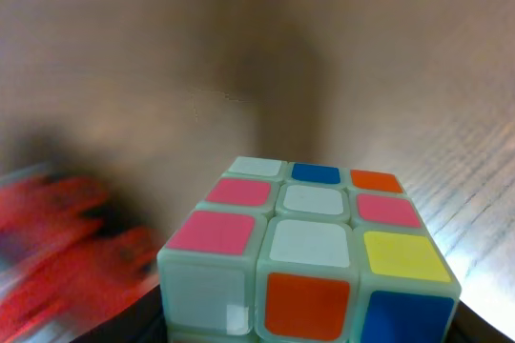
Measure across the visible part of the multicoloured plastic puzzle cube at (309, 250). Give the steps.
Physical size ≈ 5.6 cm
Opposite edges: (161, 250), (438, 250)
Size in the image = 438 - 161 = 277 px
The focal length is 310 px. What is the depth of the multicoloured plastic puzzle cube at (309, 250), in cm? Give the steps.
Distance = focal length · physical size / size in the image = 310 · 5.6 / 277 = 6.3 cm
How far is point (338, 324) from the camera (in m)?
0.06
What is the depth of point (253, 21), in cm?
15.1
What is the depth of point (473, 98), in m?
0.15
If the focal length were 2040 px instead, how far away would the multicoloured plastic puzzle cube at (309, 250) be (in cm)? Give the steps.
Distance = focal length · physical size / size in the image = 2040 · 5.6 / 277 = 41.2 cm
